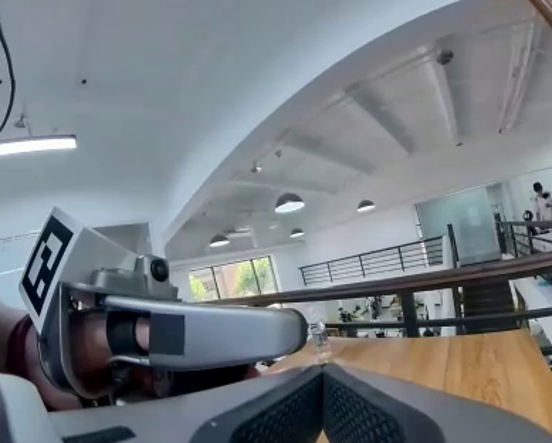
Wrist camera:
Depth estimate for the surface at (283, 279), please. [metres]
About 7.27 metres.
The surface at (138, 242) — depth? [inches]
Maybe 141 inches.
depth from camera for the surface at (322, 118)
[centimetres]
361 centimetres from the camera.
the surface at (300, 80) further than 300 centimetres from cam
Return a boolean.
false
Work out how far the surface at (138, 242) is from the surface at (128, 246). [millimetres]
Roughly 183 millimetres in a straight line.
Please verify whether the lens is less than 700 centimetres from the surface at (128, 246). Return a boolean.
true
